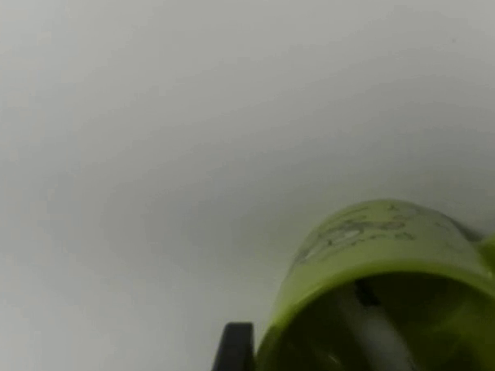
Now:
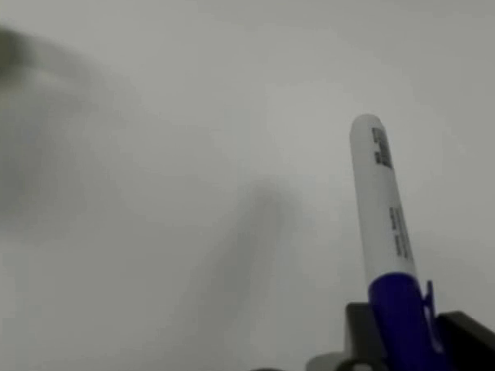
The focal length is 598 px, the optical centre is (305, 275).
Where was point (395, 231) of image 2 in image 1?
moved
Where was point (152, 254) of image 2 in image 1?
out of view
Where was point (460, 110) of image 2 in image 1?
out of view
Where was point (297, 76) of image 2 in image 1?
out of view
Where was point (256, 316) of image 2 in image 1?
out of view
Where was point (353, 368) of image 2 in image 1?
on the gripper
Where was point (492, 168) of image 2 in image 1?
out of view
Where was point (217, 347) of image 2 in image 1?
out of view
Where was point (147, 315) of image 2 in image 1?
out of view
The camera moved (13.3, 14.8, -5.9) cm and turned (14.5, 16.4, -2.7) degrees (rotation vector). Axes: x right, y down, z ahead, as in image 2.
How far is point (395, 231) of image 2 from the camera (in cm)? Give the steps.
Same point in image 1: it moved, so can't triangulate
Depth by eye ≈ 18.9 cm
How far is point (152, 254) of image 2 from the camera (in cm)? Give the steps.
Same point in image 1: out of view, so can't triangulate
Depth by eye ≈ 32.1 cm
